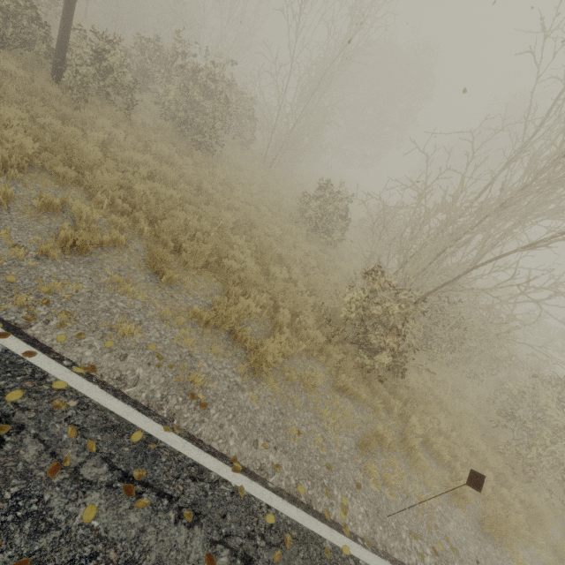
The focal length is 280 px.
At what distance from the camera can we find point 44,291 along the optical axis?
14.3 ft

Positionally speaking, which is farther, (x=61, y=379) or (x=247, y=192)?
(x=247, y=192)

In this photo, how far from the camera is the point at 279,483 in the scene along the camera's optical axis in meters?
4.27

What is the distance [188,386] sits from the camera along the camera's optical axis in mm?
4605

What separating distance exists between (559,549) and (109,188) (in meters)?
14.1

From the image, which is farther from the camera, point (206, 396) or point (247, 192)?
point (247, 192)

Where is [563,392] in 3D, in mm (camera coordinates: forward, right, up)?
(9062, 9020, -3526)

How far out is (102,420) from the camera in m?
3.46

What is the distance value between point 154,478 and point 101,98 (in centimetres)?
1265

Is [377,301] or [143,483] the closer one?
[143,483]

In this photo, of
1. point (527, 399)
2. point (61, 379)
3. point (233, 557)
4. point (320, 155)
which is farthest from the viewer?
point (320, 155)

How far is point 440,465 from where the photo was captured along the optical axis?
6832mm

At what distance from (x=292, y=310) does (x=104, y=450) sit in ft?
17.7

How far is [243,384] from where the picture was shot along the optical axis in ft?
17.2

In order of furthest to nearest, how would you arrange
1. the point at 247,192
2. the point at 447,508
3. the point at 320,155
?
1. the point at 320,155
2. the point at 247,192
3. the point at 447,508

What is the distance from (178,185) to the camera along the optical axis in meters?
9.25

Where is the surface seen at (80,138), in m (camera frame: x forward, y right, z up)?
(7.73, -5.52, 3.95)

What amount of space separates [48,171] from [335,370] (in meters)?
8.24

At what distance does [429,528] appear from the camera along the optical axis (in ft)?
17.4

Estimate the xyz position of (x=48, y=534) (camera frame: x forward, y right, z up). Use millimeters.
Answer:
(2561, -2124, -2284)

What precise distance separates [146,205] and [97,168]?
5.00ft

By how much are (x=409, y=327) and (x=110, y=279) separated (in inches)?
281

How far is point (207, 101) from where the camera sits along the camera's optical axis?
1177 cm
